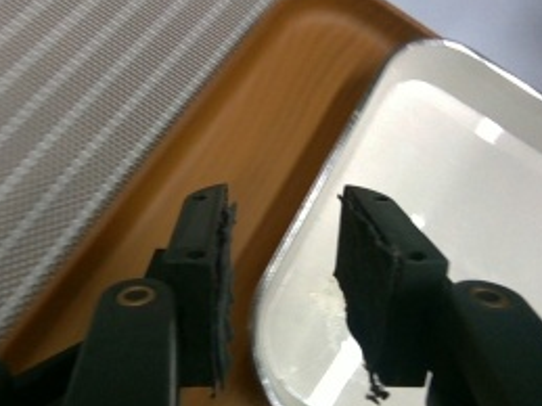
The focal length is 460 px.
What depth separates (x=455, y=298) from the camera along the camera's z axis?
68 mm

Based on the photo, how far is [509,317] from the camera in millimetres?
64

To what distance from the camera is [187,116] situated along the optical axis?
0.151m

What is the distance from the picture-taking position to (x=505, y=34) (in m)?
0.223

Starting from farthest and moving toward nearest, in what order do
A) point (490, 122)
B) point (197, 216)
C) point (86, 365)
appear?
point (490, 122), point (197, 216), point (86, 365)

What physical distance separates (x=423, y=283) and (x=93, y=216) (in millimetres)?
109

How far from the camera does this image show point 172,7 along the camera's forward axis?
0.584ft

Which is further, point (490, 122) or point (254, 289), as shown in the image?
point (490, 122)

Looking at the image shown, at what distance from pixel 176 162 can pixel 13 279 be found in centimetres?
6.2

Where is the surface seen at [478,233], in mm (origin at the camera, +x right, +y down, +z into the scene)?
(79, 12, 178)

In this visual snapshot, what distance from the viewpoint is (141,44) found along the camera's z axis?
0.169m

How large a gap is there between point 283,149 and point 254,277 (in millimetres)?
48

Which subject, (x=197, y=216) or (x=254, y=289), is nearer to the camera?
(x=197, y=216)

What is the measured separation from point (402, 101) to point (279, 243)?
8.2 cm

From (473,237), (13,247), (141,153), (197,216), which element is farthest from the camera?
(473,237)

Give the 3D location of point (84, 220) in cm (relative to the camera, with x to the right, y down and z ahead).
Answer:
(-6.0, 0.6, 14.3)

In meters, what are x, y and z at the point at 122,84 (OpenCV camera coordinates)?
(-0.054, -0.043, 0.162)

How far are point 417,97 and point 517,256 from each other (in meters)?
0.074

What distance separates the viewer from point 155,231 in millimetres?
145

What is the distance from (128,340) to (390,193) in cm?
13.0

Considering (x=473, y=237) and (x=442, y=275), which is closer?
(x=442, y=275)

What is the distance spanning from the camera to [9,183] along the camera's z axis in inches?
5.53

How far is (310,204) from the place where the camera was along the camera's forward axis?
0.504 ft
